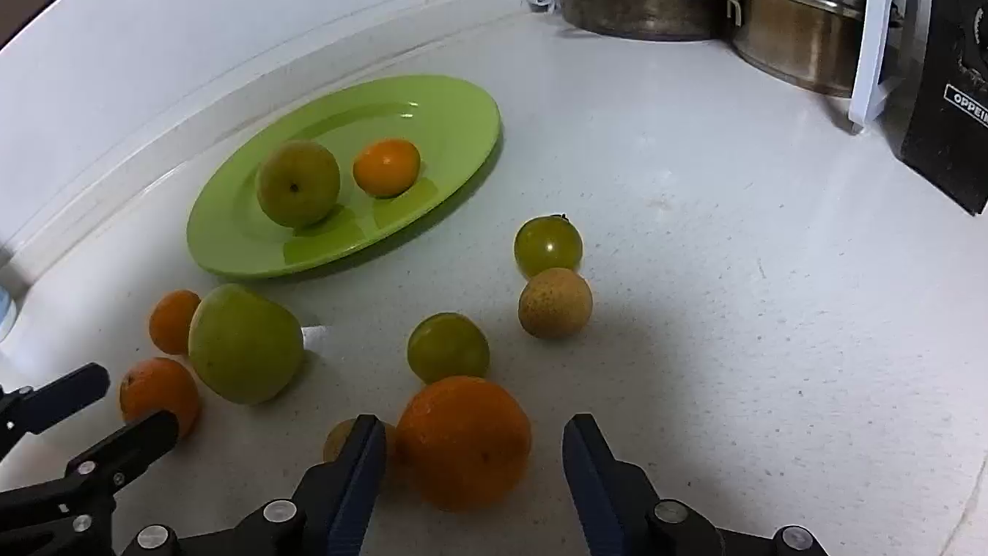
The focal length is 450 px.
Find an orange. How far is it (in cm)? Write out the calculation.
Position in the image: (465, 435)
Edge pixels: (427, 387), (501, 497)
Apparent size = sqrt((501 - 427)^2 + (497 - 387)^2) = 133 px
True size ≈ 3.8 cm
Depth = focal length * true size / apparent size = 450 * 3.8 / 133 = 12.9 cm
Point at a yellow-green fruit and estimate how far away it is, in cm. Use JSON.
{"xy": [245, 346], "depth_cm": 15.3}
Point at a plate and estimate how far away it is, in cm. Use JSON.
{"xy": [449, 117], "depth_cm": 28.4}
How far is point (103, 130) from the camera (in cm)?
32.9
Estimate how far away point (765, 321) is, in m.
0.157
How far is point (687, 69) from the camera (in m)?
0.315
